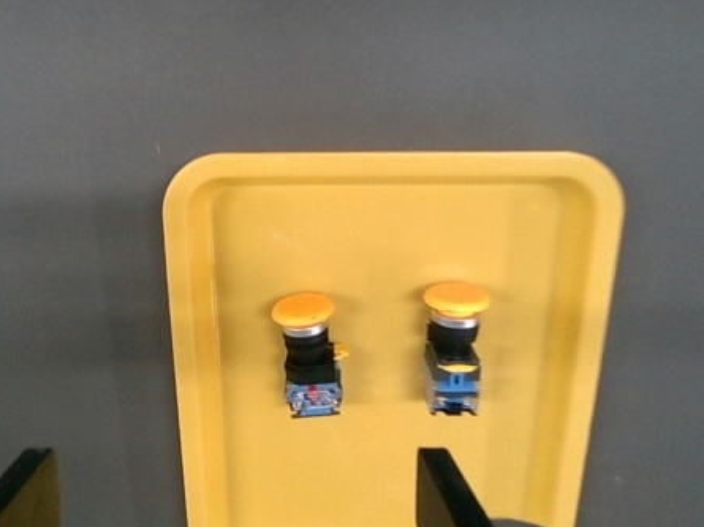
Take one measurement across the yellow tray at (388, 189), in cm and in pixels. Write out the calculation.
True span: about 26.6 cm
Edges: (176, 382), (598, 382)
Span in the image = 598 - 176 = 422 px
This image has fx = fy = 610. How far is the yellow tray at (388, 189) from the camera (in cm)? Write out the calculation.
Distance from the camera = focal length * true span / span in the image = 610 * 26.6 / 422 = 38.5 cm
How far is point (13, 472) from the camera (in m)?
0.135
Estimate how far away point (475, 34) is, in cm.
35.0
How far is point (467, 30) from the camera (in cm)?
35.0
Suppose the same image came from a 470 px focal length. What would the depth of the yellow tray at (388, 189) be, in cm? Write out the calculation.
Distance from the camera = focal length * true span / span in the image = 470 * 26.6 / 422 = 29.6 cm
